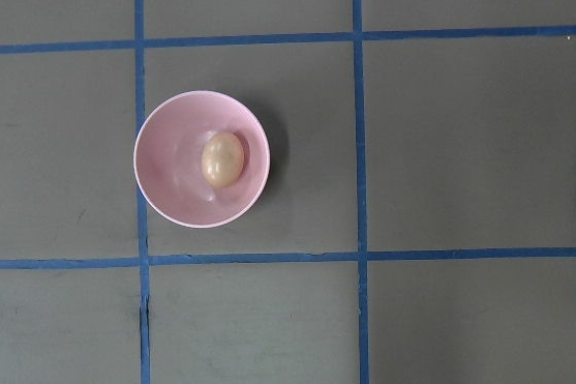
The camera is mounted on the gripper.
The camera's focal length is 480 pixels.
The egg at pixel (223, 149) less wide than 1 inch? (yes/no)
no
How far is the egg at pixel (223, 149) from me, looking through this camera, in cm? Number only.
48.9
